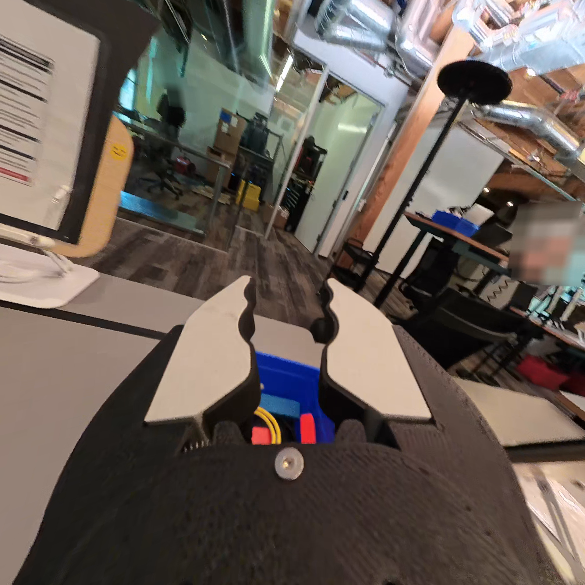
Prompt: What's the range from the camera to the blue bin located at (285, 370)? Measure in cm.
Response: Measured from the camera, the blue bin located at (285, 370) is 43.3 cm away.

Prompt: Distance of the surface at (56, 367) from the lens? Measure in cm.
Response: In camera coordinates, the surface at (56, 367) has a depth of 36.2 cm.

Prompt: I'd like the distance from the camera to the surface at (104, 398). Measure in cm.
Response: The distance from the camera to the surface at (104, 398) comes out to 35.3 cm.

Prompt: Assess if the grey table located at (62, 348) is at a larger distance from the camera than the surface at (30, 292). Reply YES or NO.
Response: NO

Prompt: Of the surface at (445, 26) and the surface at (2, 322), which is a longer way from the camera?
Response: Comparing the surface at (445, 26) with the surface at (2, 322), the object at greater depth is the surface at (445, 26).

